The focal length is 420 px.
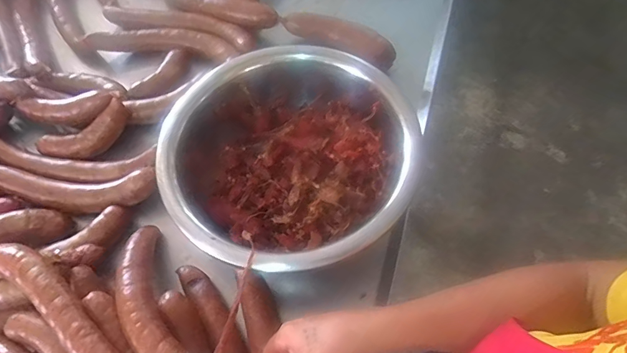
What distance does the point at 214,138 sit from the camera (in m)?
0.575

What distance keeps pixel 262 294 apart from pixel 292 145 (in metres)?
0.189

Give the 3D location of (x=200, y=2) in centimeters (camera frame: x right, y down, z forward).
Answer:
(-19.2, -29.4, 72.0)

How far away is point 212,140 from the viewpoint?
576 millimetres

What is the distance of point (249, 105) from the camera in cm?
57.0

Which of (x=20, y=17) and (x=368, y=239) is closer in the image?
(x=368, y=239)

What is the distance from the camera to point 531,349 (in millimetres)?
268

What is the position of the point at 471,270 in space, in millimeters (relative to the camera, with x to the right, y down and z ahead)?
(509, 304, 1366)

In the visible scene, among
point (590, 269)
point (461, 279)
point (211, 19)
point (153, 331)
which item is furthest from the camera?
point (461, 279)

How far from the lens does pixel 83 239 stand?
1.662ft

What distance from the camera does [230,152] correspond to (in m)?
0.567

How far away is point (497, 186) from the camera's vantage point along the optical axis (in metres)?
1.648

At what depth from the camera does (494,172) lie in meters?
1.653

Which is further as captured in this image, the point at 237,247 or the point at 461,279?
the point at 461,279

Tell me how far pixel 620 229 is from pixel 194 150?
150.2 cm

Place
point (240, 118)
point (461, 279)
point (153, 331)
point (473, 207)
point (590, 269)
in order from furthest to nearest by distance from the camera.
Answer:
point (473, 207)
point (461, 279)
point (240, 118)
point (153, 331)
point (590, 269)

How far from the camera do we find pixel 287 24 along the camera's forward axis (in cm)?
68.4

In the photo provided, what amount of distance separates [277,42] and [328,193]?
334 millimetres

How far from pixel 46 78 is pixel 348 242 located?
0.556m

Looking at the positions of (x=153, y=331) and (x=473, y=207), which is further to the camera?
(x=473, y=207)

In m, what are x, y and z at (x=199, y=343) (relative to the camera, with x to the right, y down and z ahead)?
(-0.117, 0.170, 0.432)

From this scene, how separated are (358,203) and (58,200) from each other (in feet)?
1.256

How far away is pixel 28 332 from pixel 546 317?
490 millimetres
